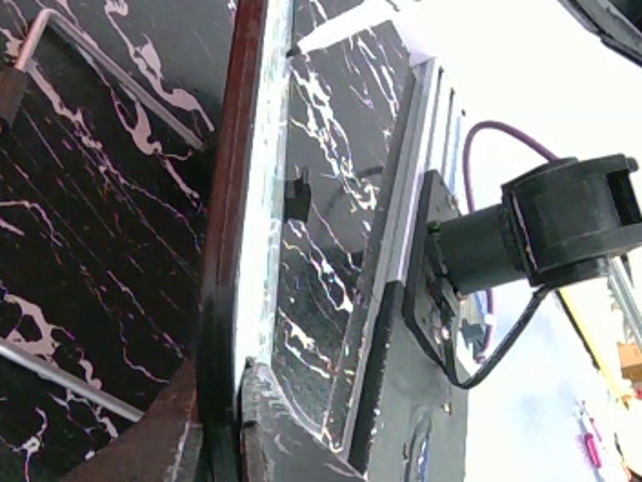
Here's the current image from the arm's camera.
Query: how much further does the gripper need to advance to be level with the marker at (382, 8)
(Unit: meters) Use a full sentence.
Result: In the gripper's forward direction, the gap from the tips to the marker at (382, 8) measures 0.176 m.
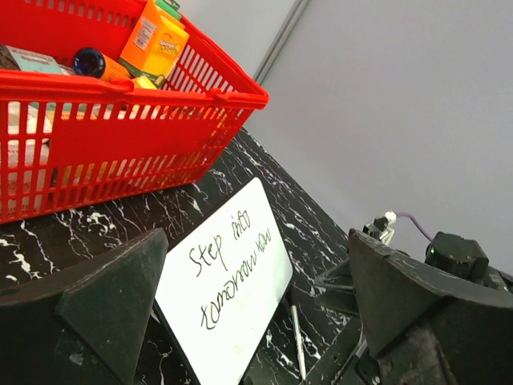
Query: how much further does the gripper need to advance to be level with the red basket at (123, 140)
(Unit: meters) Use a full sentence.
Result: In the gripper's forward direction, the gap from the tips to the red basket at (123, 140) measures 0.240 m.
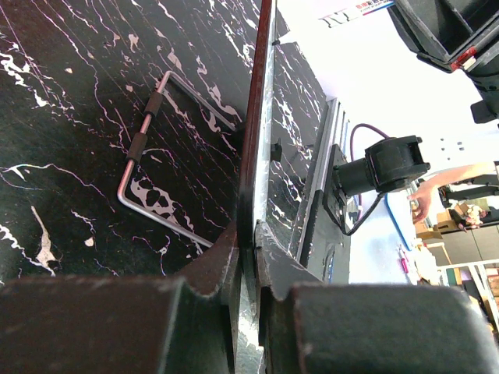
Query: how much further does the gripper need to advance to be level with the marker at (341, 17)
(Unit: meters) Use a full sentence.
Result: In the gripper's forward direction, the gap from the tips to the marker at (341, 17) measures 0.170 m.
